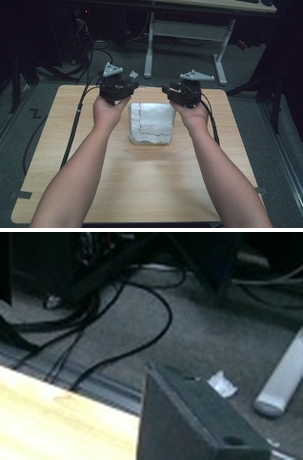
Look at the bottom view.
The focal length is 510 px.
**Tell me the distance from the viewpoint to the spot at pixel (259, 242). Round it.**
Approximately 2.01 metres

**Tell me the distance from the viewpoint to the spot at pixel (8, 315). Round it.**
Approximately 1.63 metres

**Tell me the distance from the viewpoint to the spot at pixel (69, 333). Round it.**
Approximately 1.62 metres

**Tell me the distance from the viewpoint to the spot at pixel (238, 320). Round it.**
Approximately 1.76 metres

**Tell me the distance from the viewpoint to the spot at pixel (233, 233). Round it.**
Approximately 1.49 metres

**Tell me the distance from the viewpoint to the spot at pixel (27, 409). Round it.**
Approximately 0.42 metres

